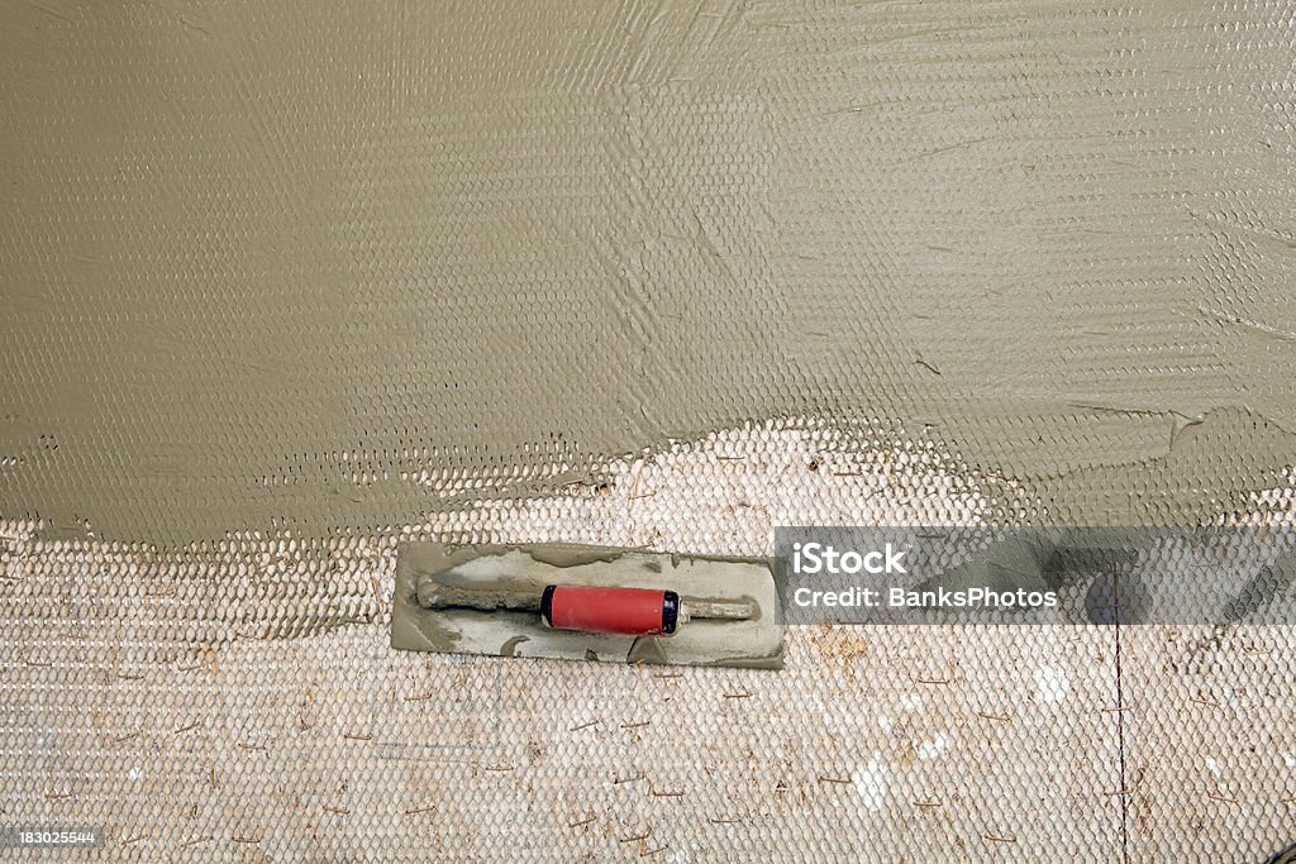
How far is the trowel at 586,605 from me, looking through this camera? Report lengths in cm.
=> ~93.7cm
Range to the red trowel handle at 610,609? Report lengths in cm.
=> ~93.3cm
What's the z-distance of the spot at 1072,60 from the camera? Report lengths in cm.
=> ~105.9cm
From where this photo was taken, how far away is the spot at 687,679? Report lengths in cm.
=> ~99.7cm
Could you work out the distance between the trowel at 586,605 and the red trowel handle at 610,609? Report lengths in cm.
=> ~2.2cm
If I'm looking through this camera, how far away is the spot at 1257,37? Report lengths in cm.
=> ~105.5cm
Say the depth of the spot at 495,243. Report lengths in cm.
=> ~106.1cm
